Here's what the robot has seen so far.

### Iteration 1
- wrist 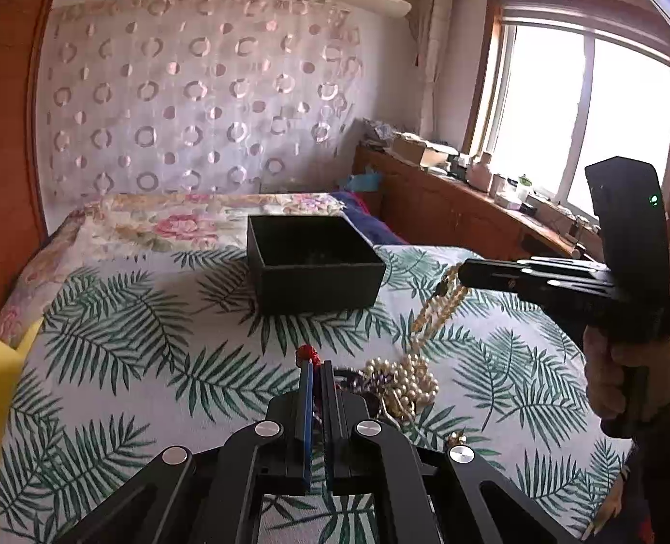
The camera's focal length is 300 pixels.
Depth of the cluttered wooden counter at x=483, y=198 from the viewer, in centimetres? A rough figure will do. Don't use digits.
one hundred forty-one centimetres
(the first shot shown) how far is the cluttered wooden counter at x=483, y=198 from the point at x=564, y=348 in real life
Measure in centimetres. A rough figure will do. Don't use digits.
one hundred twenty-seven centimetres
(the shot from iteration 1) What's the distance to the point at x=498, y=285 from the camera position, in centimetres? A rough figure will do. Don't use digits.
seventeen centimetres

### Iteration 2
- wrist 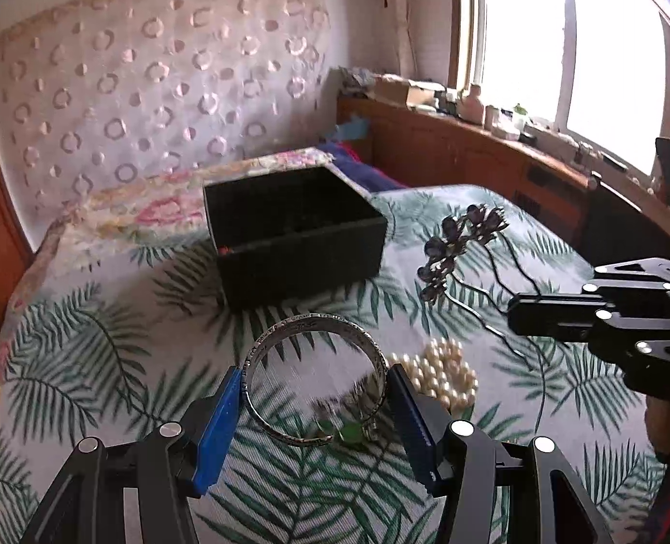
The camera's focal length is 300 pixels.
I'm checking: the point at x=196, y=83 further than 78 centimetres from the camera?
yes
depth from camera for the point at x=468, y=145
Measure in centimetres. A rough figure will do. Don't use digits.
one hundred twenty-nine centimetres
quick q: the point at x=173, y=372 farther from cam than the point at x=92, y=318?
no
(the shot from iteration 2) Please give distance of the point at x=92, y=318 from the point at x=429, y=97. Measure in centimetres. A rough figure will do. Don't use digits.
one hundred ninety-five centimetres
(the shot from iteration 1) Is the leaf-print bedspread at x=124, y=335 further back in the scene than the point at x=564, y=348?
no
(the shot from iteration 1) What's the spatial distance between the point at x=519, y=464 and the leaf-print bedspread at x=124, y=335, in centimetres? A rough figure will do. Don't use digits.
thirty-seven centimetres
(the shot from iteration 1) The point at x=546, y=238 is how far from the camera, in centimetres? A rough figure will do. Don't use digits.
one hundred ten centimetres
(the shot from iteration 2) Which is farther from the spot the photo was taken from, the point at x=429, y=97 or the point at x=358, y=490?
the point at x=429, y=97
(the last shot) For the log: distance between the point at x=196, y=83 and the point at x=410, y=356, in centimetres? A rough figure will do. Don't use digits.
two hundred four centimetres
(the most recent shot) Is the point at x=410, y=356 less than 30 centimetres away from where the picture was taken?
yes
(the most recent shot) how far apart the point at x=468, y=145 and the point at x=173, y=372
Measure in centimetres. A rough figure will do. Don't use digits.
one hundred fifty-four centimetres
